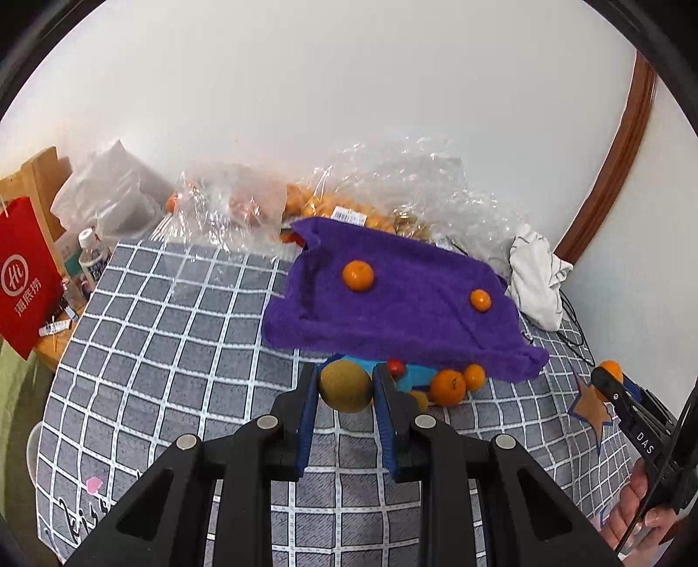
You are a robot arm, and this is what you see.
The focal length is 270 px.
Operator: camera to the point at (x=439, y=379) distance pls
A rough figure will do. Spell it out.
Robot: twenty-seven centimetres
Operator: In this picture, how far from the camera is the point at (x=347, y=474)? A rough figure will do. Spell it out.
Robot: twenty centimetres
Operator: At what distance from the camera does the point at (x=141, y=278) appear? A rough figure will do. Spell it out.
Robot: twenty-eight centimetres
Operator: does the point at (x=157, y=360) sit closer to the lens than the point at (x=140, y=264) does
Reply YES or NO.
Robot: YES
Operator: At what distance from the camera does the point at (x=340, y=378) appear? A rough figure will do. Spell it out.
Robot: eleven centimetres
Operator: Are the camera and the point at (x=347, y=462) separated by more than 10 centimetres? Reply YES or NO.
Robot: YES
